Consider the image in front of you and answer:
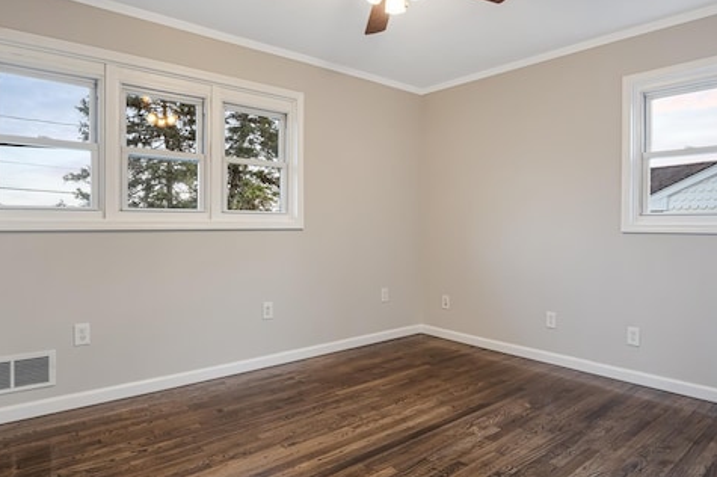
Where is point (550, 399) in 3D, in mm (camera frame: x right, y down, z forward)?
(1282, 1067, 3085)

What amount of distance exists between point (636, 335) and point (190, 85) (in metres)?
3.75

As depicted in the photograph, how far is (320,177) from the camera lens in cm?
416

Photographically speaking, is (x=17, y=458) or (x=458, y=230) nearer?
(x=17, y=458)

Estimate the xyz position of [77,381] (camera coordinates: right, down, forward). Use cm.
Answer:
(-175, 89, 305)

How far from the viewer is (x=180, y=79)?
3.40 metres

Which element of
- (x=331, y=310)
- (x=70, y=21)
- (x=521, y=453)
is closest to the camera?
(x=521, y=453)

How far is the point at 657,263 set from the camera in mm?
3229

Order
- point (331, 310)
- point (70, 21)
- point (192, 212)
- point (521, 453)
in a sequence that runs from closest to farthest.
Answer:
point (521, 453)
point (70, 21)
point (192, 212)
point (331, 310)

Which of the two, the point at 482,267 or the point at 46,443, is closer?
the point at 46,443

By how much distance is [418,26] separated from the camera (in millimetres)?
3309

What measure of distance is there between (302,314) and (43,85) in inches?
96.6

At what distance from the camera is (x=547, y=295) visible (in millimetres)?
3872

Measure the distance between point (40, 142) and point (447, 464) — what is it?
9.83 ft

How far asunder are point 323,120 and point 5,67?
2.23 m

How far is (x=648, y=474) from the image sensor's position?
2.16 metres

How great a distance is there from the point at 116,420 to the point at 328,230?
2.12m

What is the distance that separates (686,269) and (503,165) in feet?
5.49

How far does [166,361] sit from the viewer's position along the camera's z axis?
3387mm

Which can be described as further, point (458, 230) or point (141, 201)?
point (458, 230)

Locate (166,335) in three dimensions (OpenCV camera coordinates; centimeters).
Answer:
(-134, 68, 338)

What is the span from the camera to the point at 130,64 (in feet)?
10.4

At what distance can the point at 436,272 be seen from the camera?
484 cm
